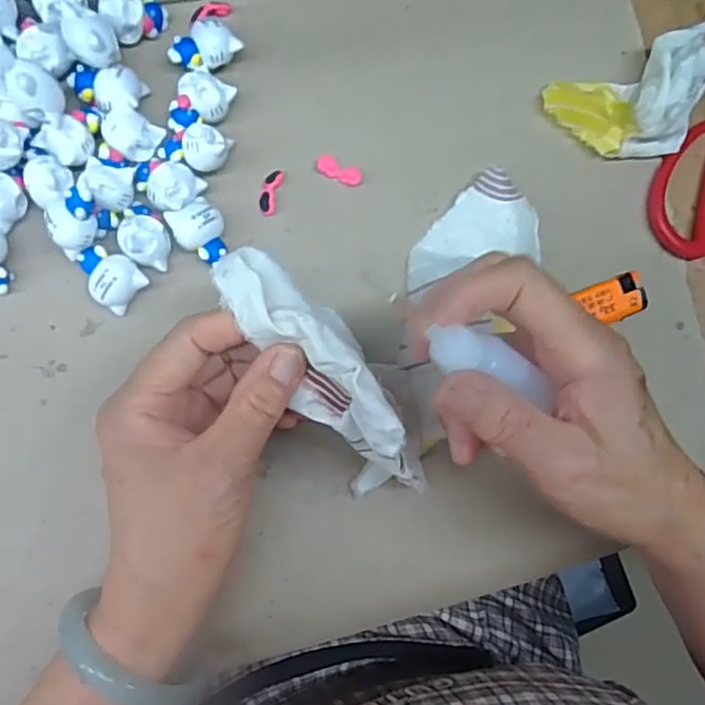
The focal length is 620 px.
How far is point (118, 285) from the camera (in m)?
0.290
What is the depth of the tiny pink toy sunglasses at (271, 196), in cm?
32.1
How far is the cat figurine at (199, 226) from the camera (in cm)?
30.6
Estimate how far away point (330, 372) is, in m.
0.223
